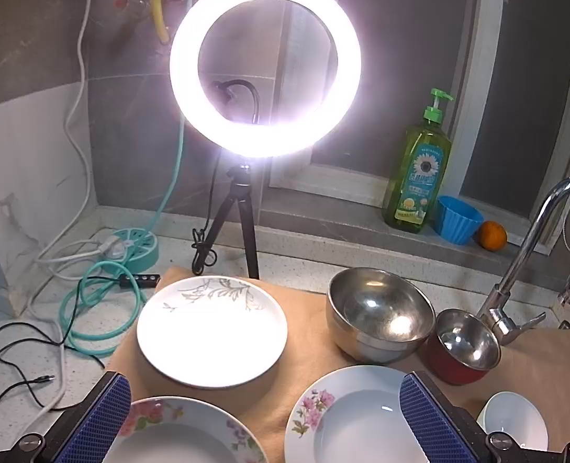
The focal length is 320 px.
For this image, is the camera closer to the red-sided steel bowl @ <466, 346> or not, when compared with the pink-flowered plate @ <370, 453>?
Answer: No
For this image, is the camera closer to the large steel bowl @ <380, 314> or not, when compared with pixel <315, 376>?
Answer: No
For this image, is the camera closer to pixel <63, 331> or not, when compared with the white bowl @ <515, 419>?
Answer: No
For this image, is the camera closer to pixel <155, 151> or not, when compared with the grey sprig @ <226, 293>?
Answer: No
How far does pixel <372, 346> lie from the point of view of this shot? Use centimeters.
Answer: About 32.2 centimeters
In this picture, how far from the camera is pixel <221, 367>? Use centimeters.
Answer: About 33.2 centimeters
